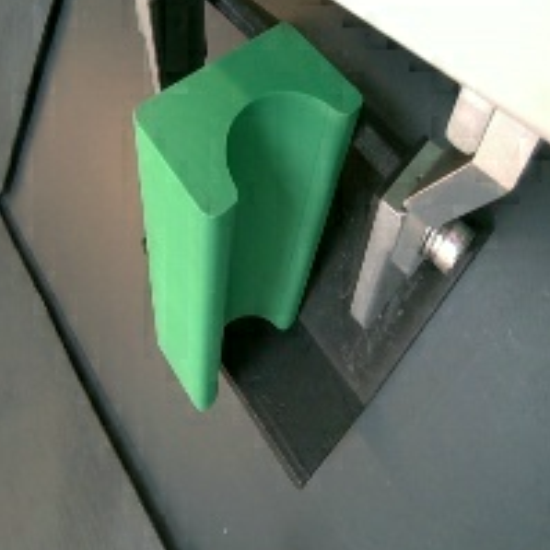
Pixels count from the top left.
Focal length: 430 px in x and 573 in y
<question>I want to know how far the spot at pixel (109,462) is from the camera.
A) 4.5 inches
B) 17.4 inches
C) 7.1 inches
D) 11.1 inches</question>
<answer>D) 11.1 inches</answer>
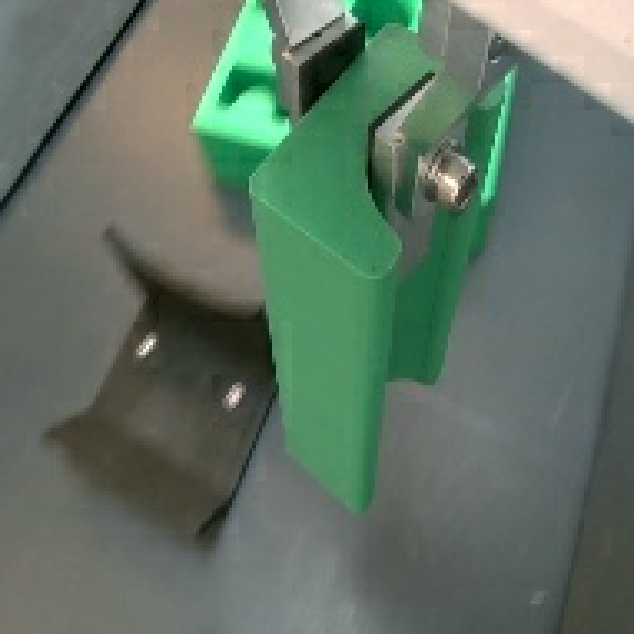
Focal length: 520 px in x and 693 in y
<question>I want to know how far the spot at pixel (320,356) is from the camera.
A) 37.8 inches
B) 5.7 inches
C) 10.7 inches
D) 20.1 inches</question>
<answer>B) 5.7 inches</answer>
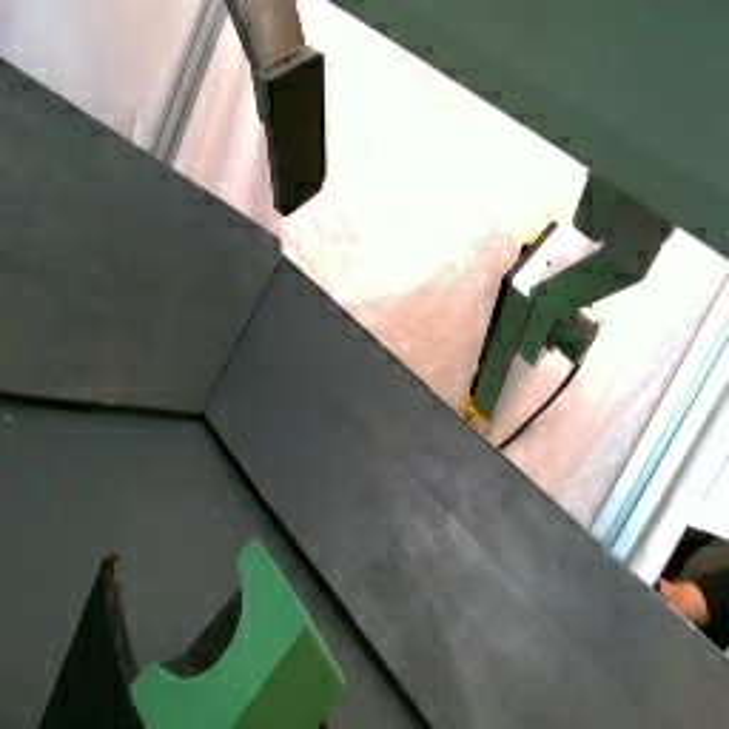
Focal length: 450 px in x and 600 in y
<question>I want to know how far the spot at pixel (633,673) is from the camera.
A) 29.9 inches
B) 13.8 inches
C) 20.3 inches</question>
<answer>B) 13.8 inches</answer>
